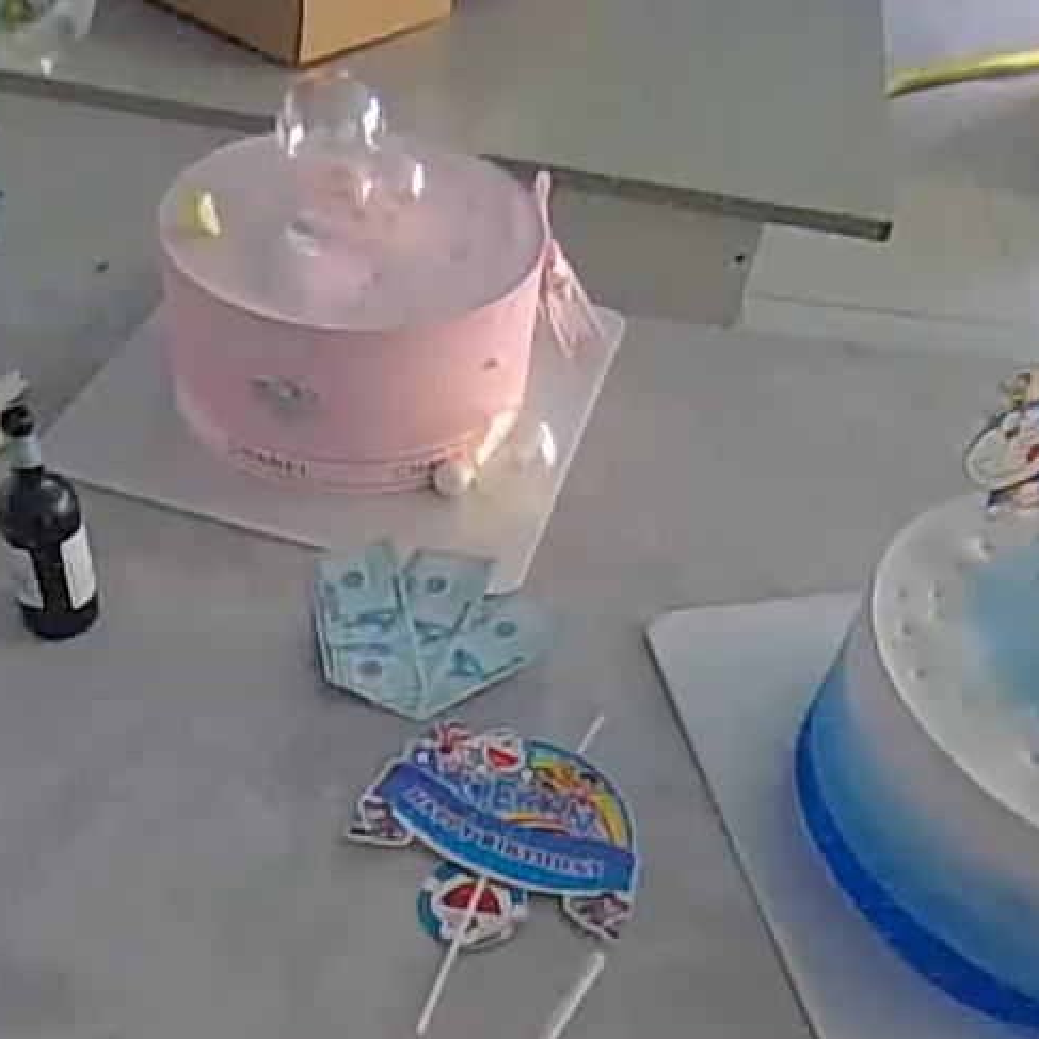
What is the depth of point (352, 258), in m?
0.60
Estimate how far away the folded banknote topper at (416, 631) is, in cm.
60.5
